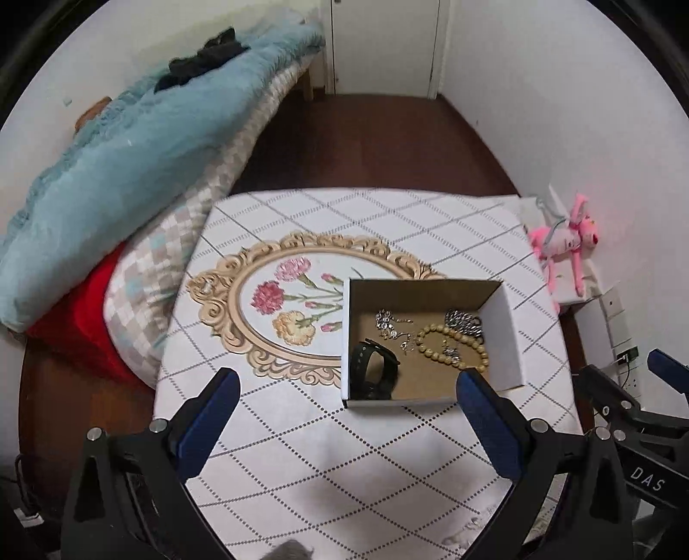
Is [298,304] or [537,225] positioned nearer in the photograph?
[298,304]

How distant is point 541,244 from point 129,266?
1.025 meters

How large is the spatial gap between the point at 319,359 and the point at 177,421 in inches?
9.09

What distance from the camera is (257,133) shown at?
25.26 inches

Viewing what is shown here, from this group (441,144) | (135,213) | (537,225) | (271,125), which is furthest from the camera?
(271,125)

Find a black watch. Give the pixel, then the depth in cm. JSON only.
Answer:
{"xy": [373, 371], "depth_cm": 28.4}

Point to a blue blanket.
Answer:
[129,172]

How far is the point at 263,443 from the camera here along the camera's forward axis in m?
0.246

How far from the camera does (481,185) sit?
1137 millimetres

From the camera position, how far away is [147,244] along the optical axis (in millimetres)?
348

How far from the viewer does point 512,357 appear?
0.756 ft

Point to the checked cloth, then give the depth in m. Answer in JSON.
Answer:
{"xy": [345, 452], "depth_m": 0.242}

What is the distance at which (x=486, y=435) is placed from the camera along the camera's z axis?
0.077m

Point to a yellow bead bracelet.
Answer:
(448, 351)

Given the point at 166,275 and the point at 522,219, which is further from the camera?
the point at 522,219

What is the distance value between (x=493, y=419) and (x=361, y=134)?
1.602 metres

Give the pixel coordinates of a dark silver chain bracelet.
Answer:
(464,321)

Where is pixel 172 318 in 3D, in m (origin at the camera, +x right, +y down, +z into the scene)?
(-0.249, 0.037, 0.317)

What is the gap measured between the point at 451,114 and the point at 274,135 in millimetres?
1315

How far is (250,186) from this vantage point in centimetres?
111.7

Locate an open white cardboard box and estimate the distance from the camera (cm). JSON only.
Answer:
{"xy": [510, 345], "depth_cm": 23.5}

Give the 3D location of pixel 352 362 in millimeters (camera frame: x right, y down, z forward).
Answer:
(5, 62, 231)

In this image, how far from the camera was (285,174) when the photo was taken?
1149mm
